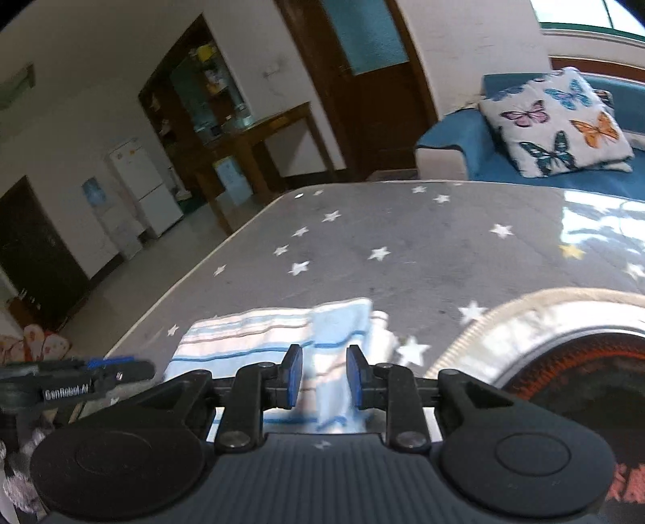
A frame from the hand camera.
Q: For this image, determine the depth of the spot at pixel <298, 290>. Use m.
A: 0.33
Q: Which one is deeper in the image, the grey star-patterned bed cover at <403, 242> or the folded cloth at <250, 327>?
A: grey star-patterned bed cover
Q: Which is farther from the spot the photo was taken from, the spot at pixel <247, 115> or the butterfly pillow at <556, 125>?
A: spot at pixel <247, 115>
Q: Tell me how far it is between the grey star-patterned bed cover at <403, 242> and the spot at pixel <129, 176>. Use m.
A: 3.94
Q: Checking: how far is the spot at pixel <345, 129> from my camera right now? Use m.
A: 2.07
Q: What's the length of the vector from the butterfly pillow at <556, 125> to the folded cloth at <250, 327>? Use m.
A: 1.28
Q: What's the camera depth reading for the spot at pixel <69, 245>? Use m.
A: 2.98
